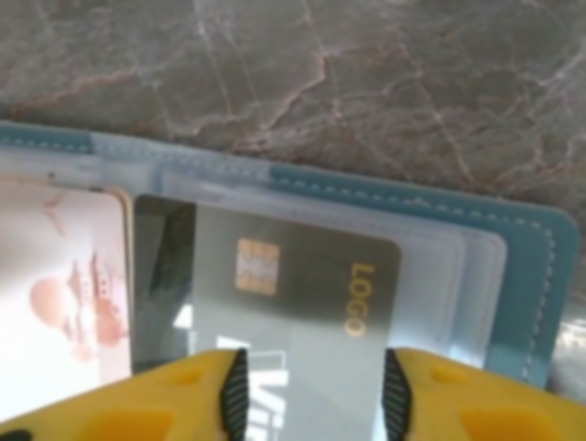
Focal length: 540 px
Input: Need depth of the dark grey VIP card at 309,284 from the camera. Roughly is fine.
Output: Roughly 0.10 metres.
